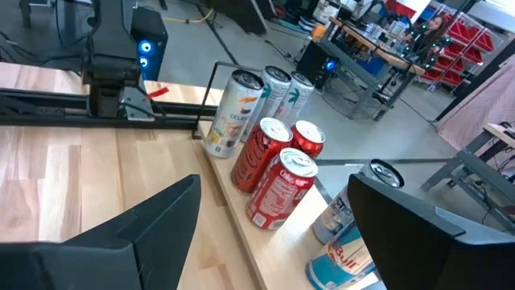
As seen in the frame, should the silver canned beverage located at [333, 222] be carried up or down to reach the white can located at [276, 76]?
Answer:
up
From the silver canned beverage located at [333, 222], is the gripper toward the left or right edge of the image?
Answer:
left
